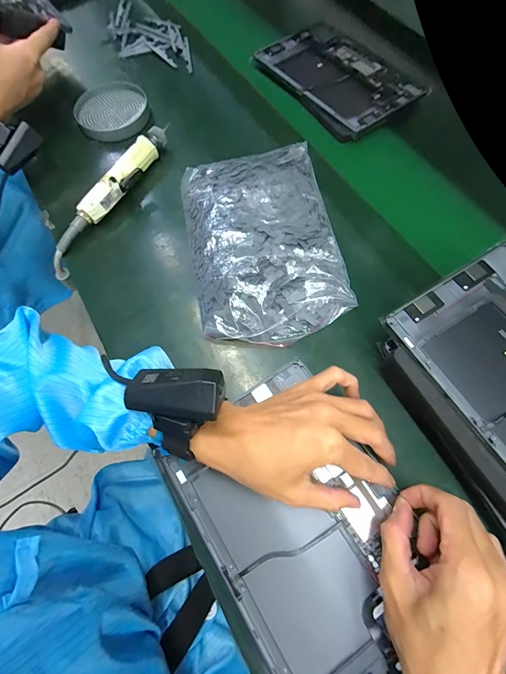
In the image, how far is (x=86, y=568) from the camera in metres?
0.26

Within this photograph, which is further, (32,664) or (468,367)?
(468,367)

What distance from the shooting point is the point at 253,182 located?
0.42 m

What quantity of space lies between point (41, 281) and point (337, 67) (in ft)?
2.26

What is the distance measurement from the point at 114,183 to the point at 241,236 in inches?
7.59

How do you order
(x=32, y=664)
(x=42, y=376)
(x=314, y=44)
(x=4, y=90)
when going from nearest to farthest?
(x=32, y=664)
(x=42, y=376)
(x=4, y=90)
(x=314, y=44)

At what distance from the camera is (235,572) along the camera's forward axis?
0.27 metres

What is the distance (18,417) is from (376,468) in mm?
285

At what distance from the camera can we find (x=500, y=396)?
287mm

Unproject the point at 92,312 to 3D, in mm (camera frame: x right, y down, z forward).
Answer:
(-206, -31, 407)

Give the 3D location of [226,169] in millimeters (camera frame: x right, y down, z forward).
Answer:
(-37, -233, 442)

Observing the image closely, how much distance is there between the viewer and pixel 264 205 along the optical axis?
413 mm

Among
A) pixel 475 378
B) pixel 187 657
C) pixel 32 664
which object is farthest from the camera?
pixel 187 657

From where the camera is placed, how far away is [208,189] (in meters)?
0.43

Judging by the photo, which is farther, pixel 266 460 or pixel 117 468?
pixel 117 468

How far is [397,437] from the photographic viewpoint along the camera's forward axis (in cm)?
32.5

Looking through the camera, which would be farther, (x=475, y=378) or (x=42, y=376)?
(x=475, y=378)

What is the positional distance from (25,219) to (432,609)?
0.77 meters

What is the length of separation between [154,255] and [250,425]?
28.4 cm

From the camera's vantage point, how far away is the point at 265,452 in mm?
239

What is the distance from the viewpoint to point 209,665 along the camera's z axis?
363 millimetres

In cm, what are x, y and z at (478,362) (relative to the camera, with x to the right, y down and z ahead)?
(21.3, 2.4, 30.0)

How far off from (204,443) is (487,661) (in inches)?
8.58
